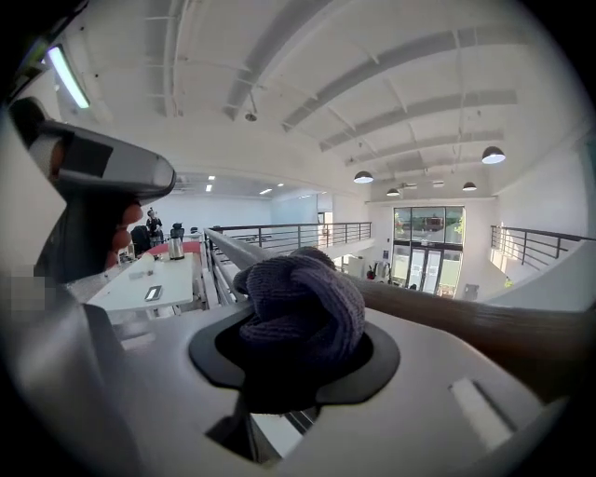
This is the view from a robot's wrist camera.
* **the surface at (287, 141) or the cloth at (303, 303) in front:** the cloth at (303, 303)
